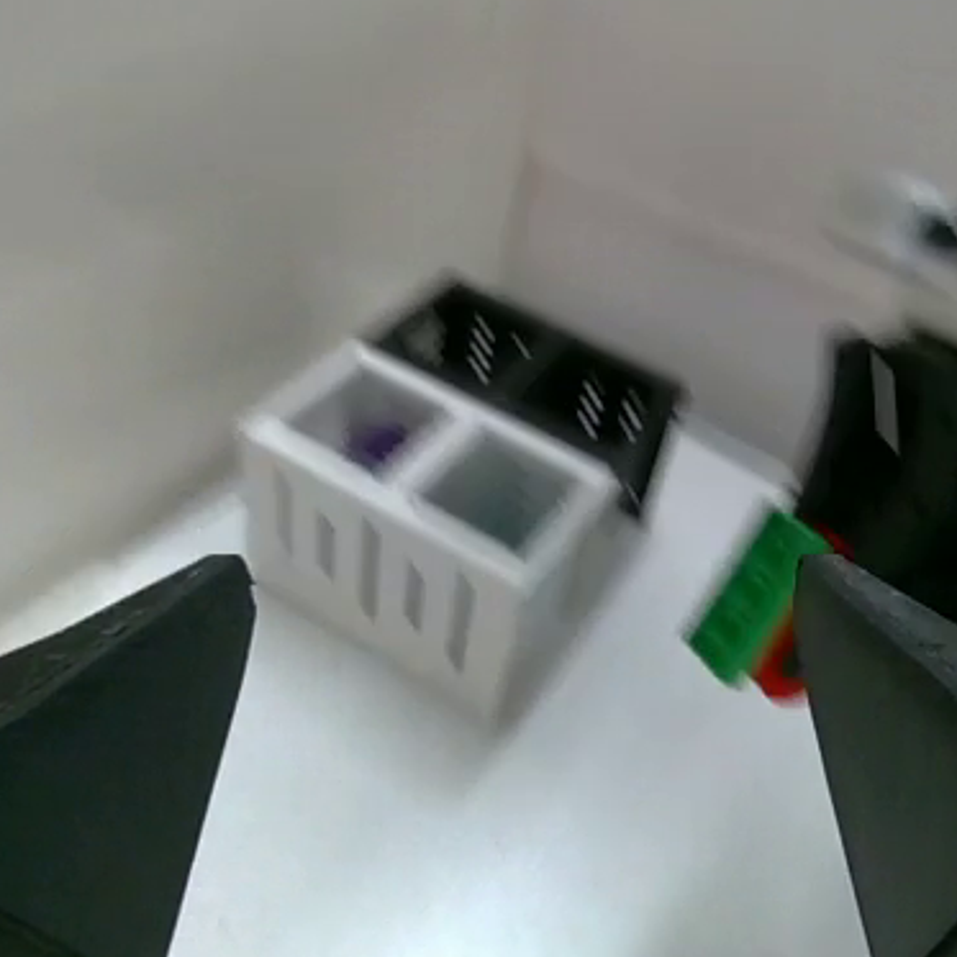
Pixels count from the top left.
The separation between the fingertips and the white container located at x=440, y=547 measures 38 cm.
